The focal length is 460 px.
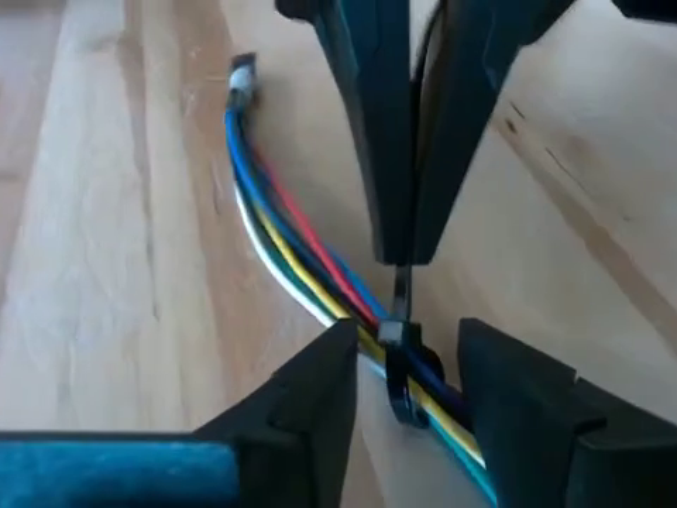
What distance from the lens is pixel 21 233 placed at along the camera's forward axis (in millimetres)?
158

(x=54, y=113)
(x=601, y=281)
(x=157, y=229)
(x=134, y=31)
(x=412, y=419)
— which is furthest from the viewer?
(x=134, y=31)

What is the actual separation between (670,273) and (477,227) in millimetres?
54

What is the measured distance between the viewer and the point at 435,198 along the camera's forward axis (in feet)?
0.300

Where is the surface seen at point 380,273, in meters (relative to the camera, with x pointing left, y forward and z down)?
(-0.012, 0.132, 0.006)

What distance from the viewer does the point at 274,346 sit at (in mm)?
120

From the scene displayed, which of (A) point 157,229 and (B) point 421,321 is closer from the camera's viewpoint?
(B) point 421,321

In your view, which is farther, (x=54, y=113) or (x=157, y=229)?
(x=54, y=113)

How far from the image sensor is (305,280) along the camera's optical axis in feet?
0.401

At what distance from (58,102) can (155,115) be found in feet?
0.167

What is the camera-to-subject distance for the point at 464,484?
3.70 inches

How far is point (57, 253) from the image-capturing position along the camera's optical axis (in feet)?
0.493

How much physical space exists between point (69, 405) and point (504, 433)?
10.3 centimetres

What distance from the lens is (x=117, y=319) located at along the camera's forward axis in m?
0.131

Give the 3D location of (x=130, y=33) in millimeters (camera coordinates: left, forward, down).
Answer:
(111, 249, -118)

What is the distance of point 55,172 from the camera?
17.8 cm

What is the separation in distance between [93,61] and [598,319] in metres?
0.249
